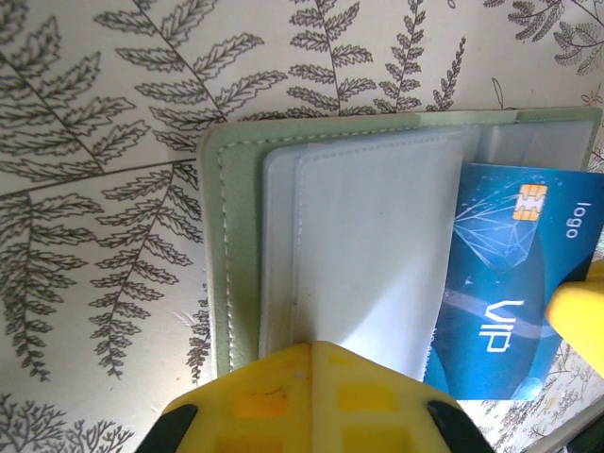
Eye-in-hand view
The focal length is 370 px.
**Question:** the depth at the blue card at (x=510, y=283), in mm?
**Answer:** It's 116mm away.

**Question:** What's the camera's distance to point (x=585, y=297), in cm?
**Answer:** Its depth is about 11cm.

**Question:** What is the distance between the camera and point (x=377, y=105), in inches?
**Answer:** 4in from the camera.

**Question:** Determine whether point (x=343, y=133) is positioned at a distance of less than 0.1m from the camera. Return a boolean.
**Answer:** True

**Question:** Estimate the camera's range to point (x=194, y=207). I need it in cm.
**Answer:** Looks like 7cm.

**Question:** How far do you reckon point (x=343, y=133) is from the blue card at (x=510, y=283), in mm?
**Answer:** I'd say 77mm.

